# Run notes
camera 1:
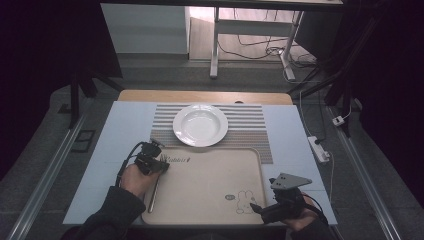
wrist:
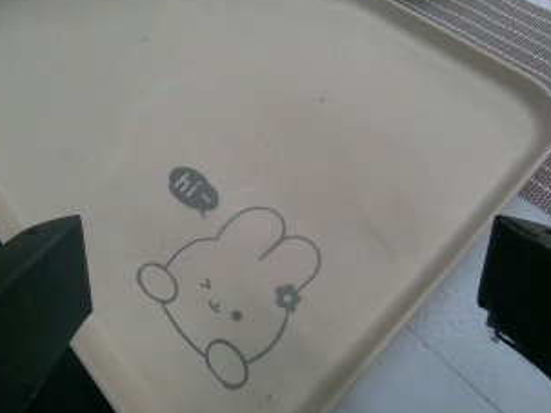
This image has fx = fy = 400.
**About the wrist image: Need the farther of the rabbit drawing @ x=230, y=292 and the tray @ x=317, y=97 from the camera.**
The tray

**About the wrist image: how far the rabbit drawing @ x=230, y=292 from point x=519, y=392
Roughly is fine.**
12 centimeters

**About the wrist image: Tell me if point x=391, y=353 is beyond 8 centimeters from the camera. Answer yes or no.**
Yes

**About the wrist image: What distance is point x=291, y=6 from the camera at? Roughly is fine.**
27 centimeters

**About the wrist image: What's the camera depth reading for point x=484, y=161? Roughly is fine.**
22 centimeters

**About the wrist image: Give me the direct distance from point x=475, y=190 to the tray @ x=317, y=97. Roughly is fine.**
10 centimeters

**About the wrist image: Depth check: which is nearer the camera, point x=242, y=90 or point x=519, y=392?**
Point x=519, y=392

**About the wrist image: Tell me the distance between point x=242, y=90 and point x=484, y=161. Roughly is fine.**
14 centimeters

